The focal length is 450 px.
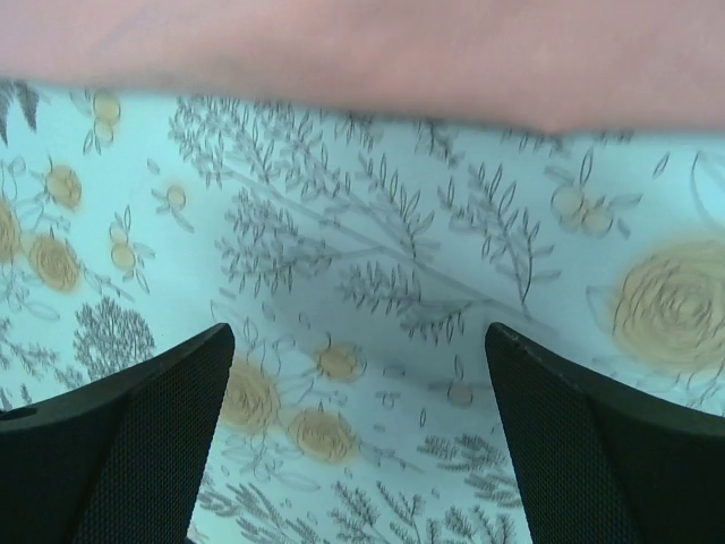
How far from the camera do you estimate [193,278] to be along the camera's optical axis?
0.598ft

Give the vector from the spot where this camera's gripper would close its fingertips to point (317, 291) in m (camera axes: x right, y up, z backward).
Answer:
(-0.015, 0.014, -0.018)

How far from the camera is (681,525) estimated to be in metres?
0.061

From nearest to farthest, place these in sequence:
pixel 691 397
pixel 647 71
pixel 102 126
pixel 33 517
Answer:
pixel 33 517 < pixel 647 71 < pixel 691 397 < pixel 102 126

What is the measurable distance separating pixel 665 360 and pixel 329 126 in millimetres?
130

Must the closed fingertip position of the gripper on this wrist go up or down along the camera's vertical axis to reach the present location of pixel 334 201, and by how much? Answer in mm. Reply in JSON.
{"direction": "up", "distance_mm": 45}

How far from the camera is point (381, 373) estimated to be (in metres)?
0.170

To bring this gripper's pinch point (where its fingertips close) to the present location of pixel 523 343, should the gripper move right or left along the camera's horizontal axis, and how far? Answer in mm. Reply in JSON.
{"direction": "right", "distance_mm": 45}

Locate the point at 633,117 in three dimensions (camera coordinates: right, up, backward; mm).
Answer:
(74, 43, -120)

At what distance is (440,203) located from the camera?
0.143m

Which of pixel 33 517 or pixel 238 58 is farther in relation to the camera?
pixel 238 58

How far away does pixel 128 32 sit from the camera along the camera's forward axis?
156mm

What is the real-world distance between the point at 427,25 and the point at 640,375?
0.126 meters

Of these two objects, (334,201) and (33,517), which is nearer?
(33,517)

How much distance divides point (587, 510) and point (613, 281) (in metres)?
0.075

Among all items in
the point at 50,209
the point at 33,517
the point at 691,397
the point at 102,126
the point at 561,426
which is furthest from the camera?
the point at 50,209

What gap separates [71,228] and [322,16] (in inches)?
5.61

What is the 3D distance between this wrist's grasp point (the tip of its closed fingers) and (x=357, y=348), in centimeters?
2.2

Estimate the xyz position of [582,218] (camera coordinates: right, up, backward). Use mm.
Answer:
(65, 18, -132)

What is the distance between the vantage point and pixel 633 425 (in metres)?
0.069

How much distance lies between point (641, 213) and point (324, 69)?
10.4 cm

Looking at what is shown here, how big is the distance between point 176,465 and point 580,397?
3.58 inches

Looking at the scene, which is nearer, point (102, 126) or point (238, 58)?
point (238, 58)

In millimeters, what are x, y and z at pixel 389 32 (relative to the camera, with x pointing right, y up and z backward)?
(8, 72, -131)

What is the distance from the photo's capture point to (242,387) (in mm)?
193

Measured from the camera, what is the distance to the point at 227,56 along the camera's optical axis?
14.8cm

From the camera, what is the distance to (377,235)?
0.153 m
